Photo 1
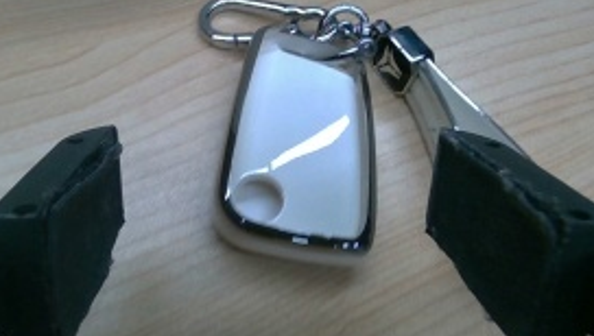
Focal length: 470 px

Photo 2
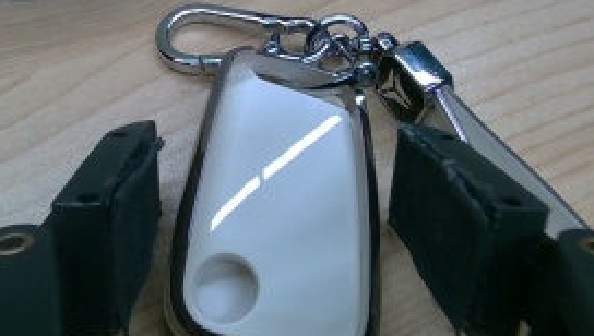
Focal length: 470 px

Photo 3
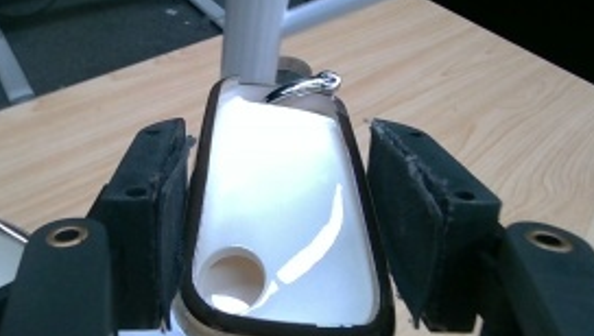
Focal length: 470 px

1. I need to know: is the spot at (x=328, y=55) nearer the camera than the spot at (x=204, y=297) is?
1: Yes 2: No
2
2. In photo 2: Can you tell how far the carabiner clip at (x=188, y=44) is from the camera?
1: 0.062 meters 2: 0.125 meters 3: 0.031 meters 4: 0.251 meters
2
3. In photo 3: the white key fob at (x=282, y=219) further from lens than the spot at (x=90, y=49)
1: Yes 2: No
2
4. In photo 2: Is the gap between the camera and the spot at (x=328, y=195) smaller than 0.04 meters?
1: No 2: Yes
1
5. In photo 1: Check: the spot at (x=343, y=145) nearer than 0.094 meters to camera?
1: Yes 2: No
2
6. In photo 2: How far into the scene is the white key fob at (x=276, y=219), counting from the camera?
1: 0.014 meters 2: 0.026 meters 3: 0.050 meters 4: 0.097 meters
4
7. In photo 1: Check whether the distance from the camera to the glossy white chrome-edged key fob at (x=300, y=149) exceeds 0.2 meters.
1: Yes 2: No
2
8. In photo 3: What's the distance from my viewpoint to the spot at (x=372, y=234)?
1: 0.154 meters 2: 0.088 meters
2
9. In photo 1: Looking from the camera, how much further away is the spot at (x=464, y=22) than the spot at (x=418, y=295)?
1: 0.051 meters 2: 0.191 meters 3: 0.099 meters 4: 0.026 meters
1
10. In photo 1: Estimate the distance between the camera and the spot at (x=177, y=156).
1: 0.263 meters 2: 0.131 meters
2
